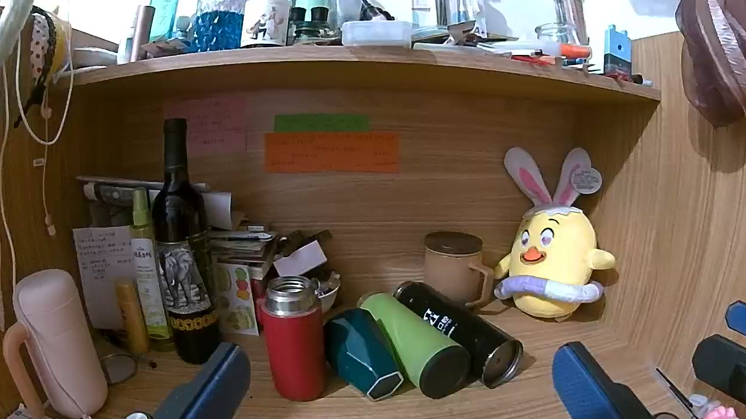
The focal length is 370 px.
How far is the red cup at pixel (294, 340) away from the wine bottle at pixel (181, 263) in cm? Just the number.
16.1
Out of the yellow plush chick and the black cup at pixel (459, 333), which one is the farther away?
yellow plush chick
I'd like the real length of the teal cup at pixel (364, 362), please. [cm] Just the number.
10.3
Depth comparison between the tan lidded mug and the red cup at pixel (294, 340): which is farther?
tan lidded mug
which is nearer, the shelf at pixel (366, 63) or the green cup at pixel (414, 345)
shelf
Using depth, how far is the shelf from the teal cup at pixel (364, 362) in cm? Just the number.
30.1
